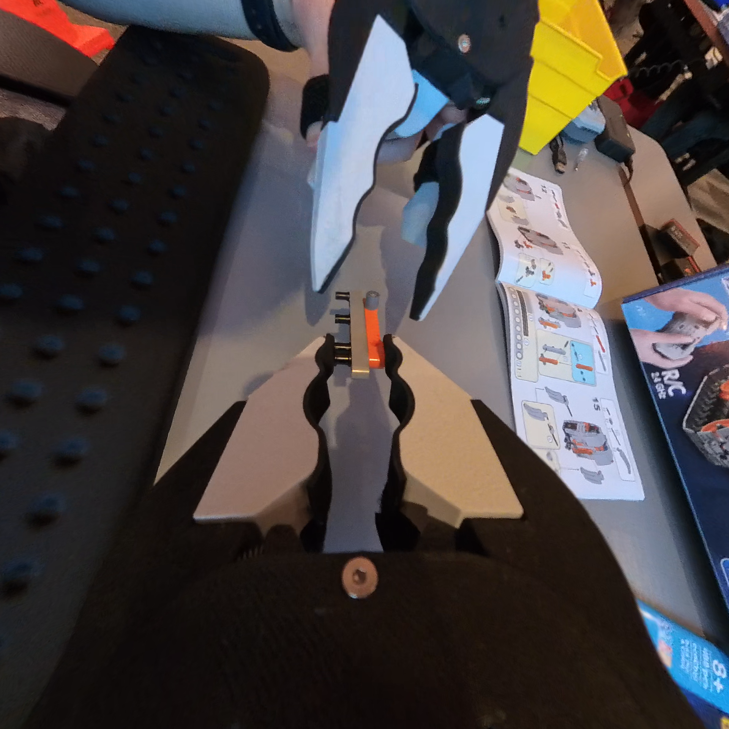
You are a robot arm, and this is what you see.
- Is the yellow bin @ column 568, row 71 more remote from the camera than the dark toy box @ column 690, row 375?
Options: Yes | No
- Yes
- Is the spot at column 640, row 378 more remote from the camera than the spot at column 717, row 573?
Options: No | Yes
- Yes
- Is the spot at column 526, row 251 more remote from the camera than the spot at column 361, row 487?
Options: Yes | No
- Yes
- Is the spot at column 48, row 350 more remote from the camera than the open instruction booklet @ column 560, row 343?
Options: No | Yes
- No
